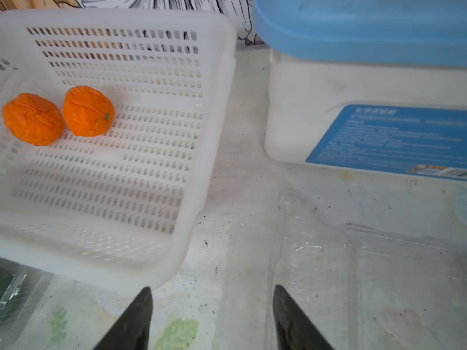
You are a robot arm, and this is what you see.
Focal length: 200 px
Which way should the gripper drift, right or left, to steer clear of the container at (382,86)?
Left.
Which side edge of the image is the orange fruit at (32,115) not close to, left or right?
Right.
